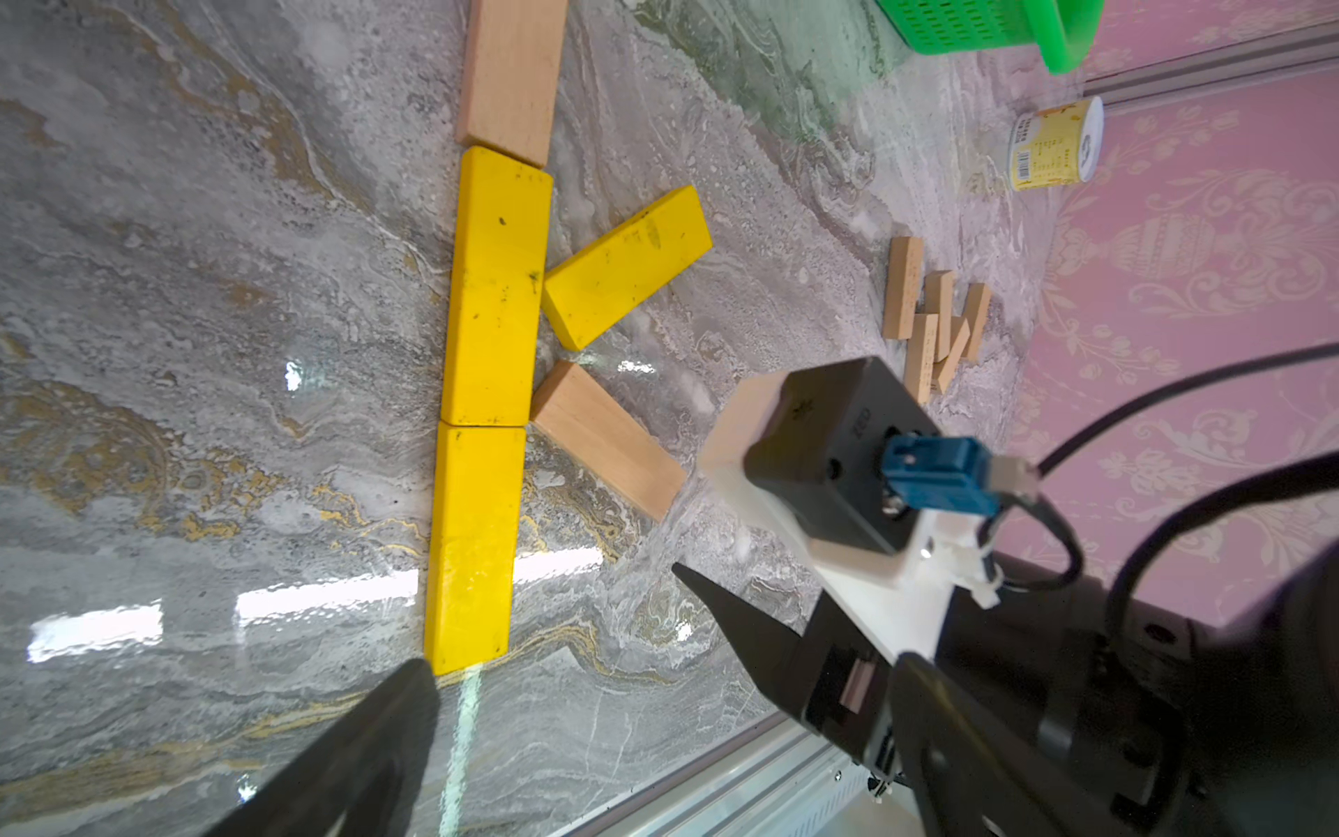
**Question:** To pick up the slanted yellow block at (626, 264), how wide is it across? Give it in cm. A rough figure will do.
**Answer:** approx. 3 cm

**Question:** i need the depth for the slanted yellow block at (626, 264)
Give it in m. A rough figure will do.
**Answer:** approx. 0.20 m

